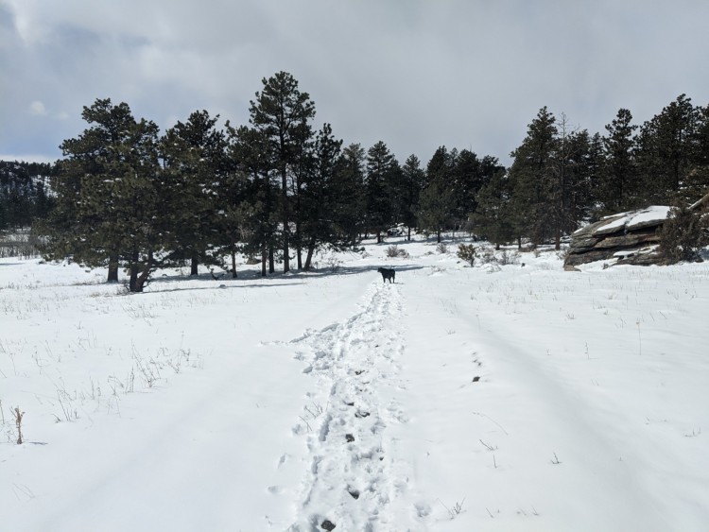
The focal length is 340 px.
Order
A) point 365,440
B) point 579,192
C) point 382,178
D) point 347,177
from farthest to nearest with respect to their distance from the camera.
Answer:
point 382,178
point 579,192
point 347,177
point 365,440

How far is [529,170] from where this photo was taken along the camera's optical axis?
35312mm

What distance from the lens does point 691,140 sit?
87.8ft

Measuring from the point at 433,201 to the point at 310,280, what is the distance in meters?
32.7

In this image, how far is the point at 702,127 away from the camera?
24.7m

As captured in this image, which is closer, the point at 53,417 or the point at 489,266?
the point at 53,417

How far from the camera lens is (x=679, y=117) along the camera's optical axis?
1059 inches

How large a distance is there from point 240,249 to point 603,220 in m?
24.5

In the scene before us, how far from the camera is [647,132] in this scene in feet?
103

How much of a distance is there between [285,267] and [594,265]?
2230cm

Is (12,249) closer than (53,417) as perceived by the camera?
No

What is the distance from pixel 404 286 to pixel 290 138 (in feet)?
55.9

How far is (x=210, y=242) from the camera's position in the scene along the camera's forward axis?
23578 mm

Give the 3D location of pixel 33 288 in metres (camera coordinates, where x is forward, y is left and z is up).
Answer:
(22.08, 21.04, -1.49)

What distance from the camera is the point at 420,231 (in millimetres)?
54281

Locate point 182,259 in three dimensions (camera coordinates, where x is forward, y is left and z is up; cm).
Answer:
(2097, 1068, 41)

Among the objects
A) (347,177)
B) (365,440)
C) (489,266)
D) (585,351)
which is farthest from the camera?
(347,177)

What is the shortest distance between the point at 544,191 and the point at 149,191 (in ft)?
115

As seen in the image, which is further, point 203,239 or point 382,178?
point 382,178

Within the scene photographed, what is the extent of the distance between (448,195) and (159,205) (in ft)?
131

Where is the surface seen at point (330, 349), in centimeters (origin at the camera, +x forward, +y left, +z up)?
(731, 52, -181)

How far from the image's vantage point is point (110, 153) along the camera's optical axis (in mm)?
23422

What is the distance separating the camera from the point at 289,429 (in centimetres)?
419
